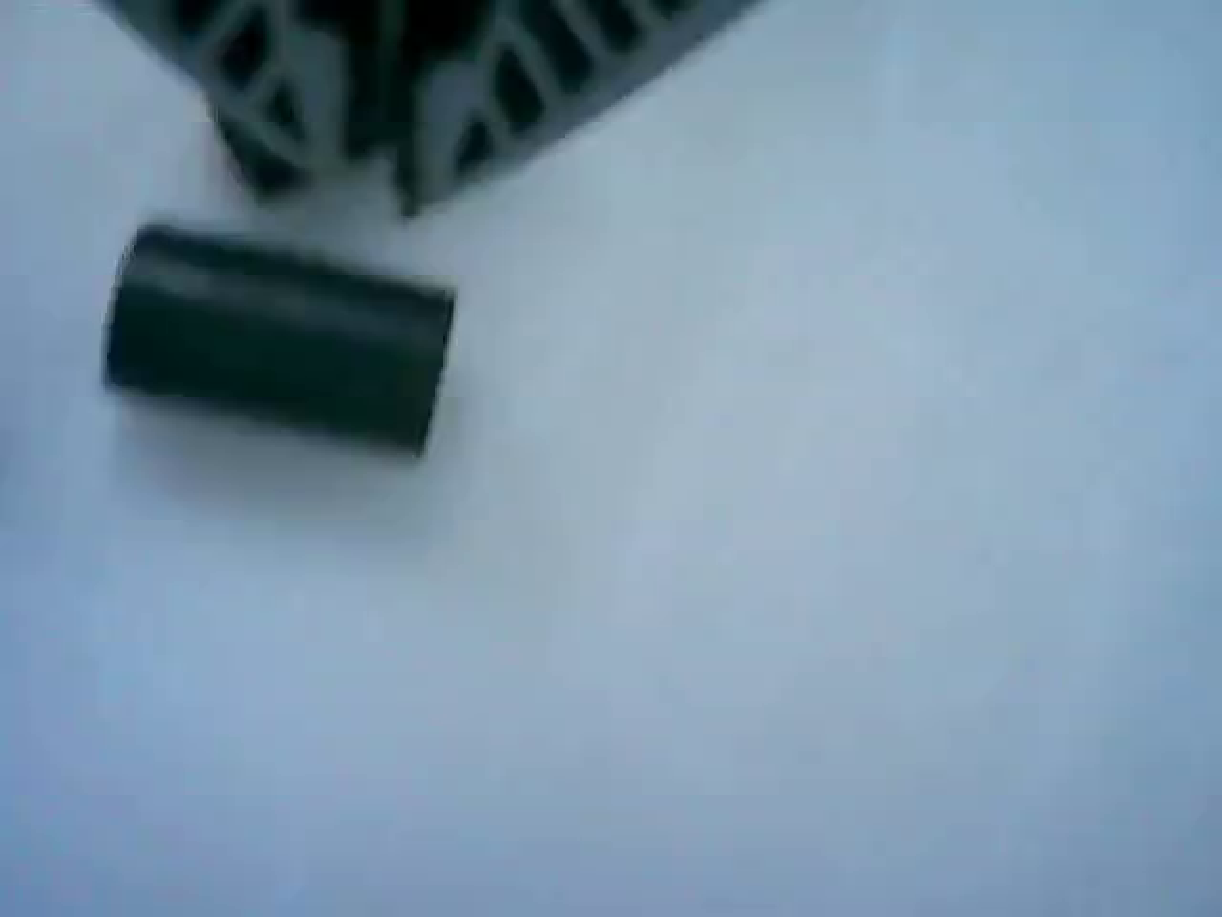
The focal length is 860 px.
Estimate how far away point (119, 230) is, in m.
0.13
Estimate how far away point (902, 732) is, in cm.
16.4
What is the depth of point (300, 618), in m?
0.14
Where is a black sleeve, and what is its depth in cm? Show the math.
Pixel: (279, 341)
Edge pixels: (111, 298), (441, 371)
Apparent size = sqrt((441 - 111)**2 + (371 - 298)**2) = 338 px
True size ~ 4.1 cm
Depth = focal length * true size / apparent size = 860 * 4.1 / 338 = 10.4 cm
